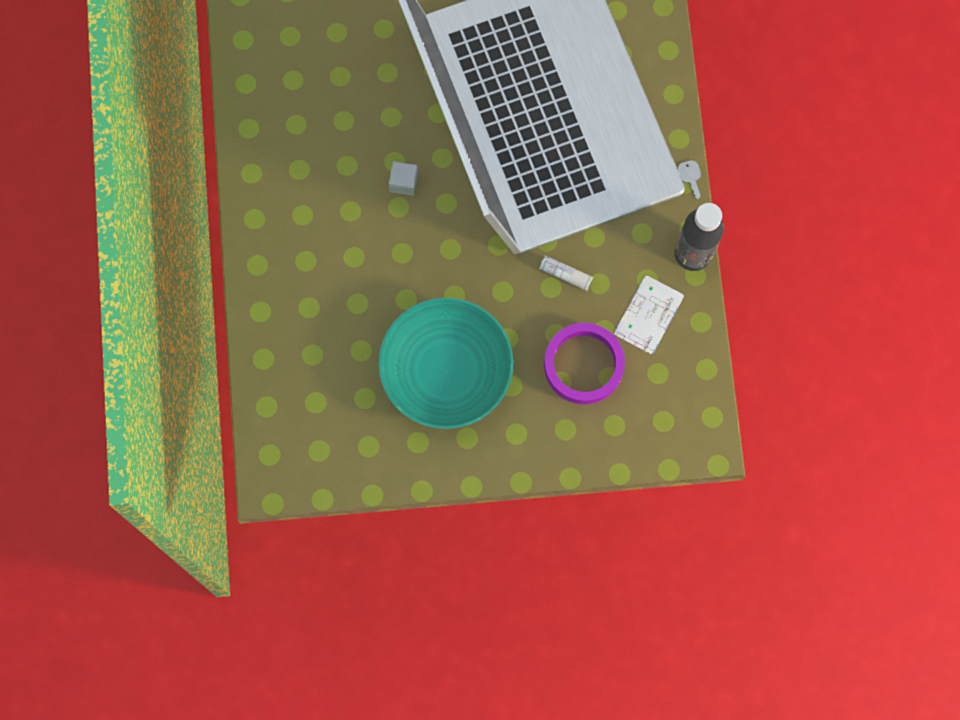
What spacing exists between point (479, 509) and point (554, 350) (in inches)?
27.77

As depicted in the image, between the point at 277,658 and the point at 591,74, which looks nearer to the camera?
the point at 591,74

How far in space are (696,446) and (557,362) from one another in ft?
0.647

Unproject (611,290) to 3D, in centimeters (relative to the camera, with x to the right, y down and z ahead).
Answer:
(16.2, -8.6, 232.2)

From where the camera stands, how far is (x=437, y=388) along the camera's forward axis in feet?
7.505

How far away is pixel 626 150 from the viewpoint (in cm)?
235.2

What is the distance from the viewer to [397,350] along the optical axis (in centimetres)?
228.4

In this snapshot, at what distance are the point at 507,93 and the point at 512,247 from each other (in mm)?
213

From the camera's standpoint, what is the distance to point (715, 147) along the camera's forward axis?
10.092 ft

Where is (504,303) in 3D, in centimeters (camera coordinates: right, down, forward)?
(3.0, -7.0, 231.7)

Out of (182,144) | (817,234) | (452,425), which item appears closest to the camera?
(452,425)

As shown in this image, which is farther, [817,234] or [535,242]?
[817,234]

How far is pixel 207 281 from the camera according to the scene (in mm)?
2955

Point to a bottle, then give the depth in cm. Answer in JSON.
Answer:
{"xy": [699, 237], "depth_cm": 221.4}

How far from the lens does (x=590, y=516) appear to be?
2.934m

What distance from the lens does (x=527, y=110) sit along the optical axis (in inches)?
93.03

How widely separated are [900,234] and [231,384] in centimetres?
126.1

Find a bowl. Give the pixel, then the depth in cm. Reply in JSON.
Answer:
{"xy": [446, 363], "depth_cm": 229.5}

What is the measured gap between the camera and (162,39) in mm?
2644
